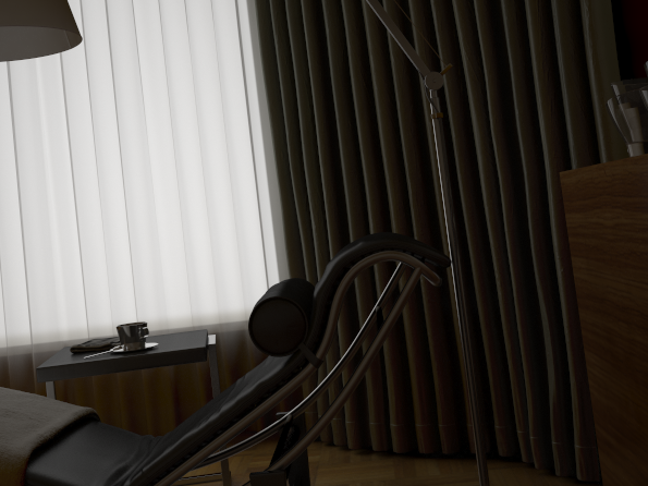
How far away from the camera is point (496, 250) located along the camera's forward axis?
10.2 ft

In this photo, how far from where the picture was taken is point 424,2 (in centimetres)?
322

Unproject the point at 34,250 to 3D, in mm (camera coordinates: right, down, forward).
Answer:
(-1193, 29, 3936)

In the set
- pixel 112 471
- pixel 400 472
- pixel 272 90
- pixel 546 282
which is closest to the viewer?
pixel 112 471

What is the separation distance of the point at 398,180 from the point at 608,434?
133cm

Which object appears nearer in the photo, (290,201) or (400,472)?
(400,472)

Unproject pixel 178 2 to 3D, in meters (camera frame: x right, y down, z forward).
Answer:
(-0.61, -1.00, 3.91)

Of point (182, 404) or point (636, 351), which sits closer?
point (636, 351)

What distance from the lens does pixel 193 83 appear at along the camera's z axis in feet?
12.7

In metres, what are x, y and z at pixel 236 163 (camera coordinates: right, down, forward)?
(-0.36, -0.32, 3.90)

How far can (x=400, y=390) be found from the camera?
3.42m

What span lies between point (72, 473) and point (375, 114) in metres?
1.75

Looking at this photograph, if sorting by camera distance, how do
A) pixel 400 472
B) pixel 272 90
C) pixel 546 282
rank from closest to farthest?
pixel 546 282 → pixel 400 472 → pixel 272 90

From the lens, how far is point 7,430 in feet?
7.49

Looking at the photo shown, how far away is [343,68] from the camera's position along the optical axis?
11.4 feet

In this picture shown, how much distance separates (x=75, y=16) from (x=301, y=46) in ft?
3.35

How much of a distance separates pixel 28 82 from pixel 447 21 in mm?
1812

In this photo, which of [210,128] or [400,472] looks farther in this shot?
[210,128]

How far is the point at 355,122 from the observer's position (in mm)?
3494

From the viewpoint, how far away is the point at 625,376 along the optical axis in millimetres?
2016

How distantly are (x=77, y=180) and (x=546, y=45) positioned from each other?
2013mm

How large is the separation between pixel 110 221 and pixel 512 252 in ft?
5.63

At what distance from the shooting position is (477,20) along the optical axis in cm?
302
